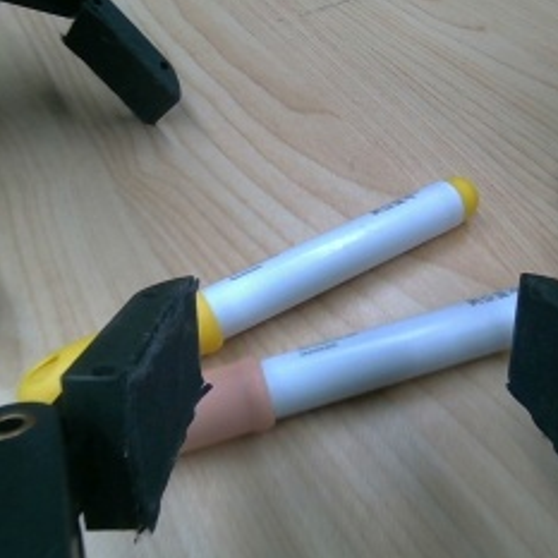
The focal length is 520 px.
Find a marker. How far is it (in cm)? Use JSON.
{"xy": [267, 389], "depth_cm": 11.9}
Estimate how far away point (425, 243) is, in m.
0.16
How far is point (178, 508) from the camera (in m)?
0.12
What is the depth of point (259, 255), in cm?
15.7
